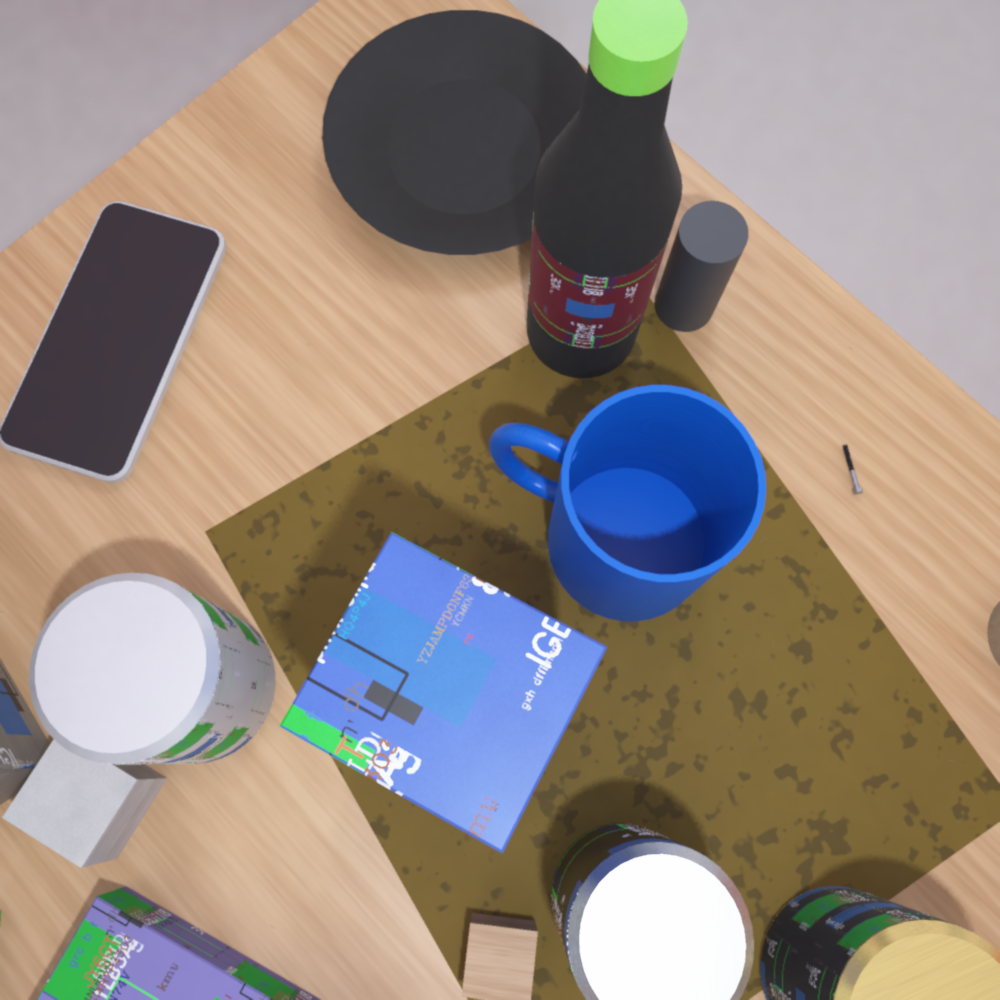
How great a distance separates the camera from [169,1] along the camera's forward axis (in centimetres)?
148.9

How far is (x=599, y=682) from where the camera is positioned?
0.493 m

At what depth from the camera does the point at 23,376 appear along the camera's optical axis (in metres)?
0.526

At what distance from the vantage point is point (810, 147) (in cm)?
142.8

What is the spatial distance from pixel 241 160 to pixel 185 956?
412 millimetres

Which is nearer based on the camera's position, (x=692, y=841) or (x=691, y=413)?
(x=691, y=413)

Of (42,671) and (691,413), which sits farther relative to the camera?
(691,413)

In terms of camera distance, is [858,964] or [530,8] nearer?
[858,964]

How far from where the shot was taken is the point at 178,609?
392 millimetres

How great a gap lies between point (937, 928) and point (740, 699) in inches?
5.73

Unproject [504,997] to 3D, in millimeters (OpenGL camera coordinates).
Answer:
(2, -214, -430)

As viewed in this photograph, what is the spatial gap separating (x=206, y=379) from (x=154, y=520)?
0.263ft

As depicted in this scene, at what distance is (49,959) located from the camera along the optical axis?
461 millimetres

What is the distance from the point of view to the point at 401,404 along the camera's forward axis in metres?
0.530

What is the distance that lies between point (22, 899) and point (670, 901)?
1.014 feet

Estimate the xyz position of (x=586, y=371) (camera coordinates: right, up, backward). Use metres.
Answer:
(0.045, 0.067, -0.524)

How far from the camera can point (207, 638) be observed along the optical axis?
1.279 ft
